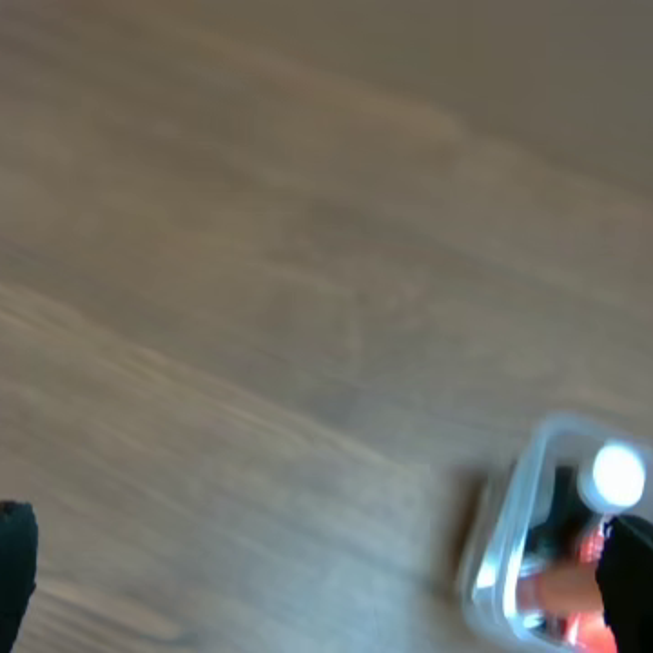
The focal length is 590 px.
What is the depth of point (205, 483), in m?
0.408
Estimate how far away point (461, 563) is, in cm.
40.5
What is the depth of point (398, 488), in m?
0.423
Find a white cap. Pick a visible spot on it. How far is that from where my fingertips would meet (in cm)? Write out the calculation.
Where the fingertips would meet: pixel (311, 537), depth ≈ 9.5 cm
White cap: pixel (610, 481), depth ≈ 32.3 cm
Forward = object depth − fingertip depth = 32.3 − 9.5 = 22.8 cm
Right of the fingertips ≈ 16.3 cm
Down from the fingertips ≈ 5.1 cm
Total distance = √(forward² + right² + down²) = √(22.8² + 16.3² + 5.1²) = 28.5 cm
